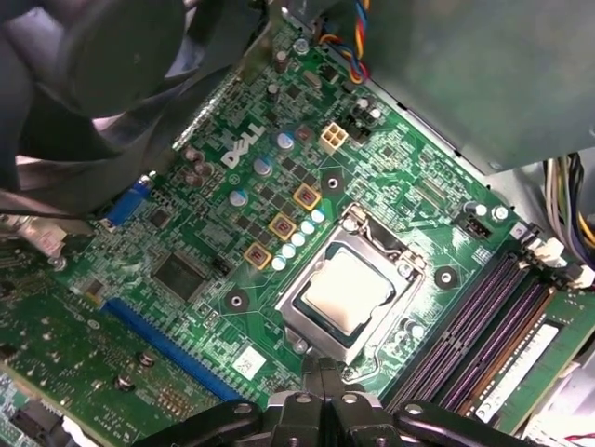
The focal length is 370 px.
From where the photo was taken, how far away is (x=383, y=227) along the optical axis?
7.31 inches

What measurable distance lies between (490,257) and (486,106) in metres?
0.079

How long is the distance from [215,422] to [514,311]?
160mm

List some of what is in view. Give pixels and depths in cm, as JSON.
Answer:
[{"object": "black fan", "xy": [94, 56], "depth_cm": 7.5}, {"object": "grey metal box", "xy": [483, 75], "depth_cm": 14.0}, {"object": "cpu", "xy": [346, 291], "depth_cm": 18.0}, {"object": "green motherboard", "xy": [390, 186], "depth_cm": 18.9}]

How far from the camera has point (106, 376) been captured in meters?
0.128

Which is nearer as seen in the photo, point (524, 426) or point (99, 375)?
point (99, 375)

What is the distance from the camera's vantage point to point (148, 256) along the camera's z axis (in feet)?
0.591

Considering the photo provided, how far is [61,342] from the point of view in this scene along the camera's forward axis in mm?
127

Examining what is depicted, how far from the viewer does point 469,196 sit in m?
0.191

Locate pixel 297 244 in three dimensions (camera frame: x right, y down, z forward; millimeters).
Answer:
(0, 8, 179)

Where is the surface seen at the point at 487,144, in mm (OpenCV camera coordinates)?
(91, -40, 176)

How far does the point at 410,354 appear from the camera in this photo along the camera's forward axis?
187 mm

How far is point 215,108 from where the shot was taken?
0.184 m

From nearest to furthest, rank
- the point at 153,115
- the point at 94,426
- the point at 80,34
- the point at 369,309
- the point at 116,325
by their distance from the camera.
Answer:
the point at 80,34
the point at 94,426
the point at 153,115
the point at 116,325
the point at 369,309

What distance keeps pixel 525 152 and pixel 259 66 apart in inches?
5.13

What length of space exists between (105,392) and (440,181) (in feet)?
0.569

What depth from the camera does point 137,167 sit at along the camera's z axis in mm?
127

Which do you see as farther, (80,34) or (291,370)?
(291,370)
